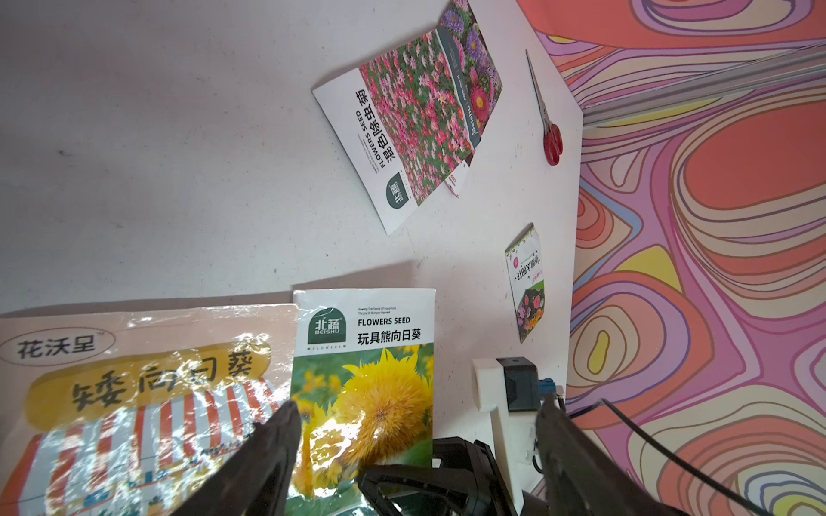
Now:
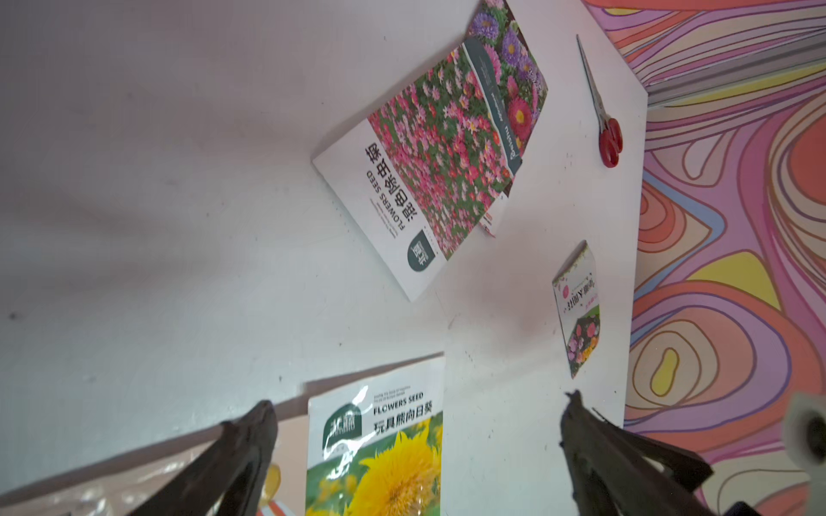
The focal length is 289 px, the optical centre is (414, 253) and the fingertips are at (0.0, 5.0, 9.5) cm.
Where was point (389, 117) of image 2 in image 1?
[375, 72]
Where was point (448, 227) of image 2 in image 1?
[419, 177]
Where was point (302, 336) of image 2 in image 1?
[295, 237]
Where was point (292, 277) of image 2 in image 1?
[290, 184]
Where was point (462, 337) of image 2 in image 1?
[428, 279]
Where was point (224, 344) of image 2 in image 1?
[229, 226]
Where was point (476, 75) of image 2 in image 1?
[445, 57]
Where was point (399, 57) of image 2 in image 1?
[385, 26]
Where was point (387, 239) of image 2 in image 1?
[370, 172]
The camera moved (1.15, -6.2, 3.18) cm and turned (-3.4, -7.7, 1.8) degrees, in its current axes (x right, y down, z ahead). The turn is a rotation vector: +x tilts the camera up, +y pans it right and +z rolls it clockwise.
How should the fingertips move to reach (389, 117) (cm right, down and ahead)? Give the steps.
In image 1: (375, 72)
Lens distortion: small, but non-square pixels can throw off triangulation
Depth by eye ≈ 18.8 cm
Right of the camera ≈ -1.6 cm
Down from the camera ≈ -8.3 cm
Offset = (right, down, depth) − fingertips = (-1.6, -8.3, 18.8) − (0.0, 5.0, 9.5) = (-1.6, -13.3, 9.3) cm
Is that point where the fingertips would close? no
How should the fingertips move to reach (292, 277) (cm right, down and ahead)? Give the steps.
In image 1: (290, 184)
Lens distortion: small
Corrected for the turn = (290, 184) rotated by (3.4, 7.7, -1.8) degrees = (330, 173)
Disparity in y = 173 − 277 = -104 px
Pixels from centre = 173 − 253 = -80 px
Depth = (focal length × move down − pixels from centre × move ahead) / disparity = (289 × (-6.2) − (-80) × 3.18) / (-104) = (-1791.8 − (-254.4)) / (-104) = -1537.4 / (-104) = 14.8 cm
Right of the camera = (x − centre x) × depth / focal length = (292 − 414) × 14.8 / 289 = -6.2 cm
Down from the camera = (y − centre y) × depth / focal length = (277 − 253) × 14.8 / 289 = 1.2 cm
Offset = (right, down, depth) − fingertips = (-6.2, 1.2, 14.8) − (0.0, 5.0, 9.5) = (-6.2, -3.8, 5.3) cm
Is that point where the fingertips would close? no
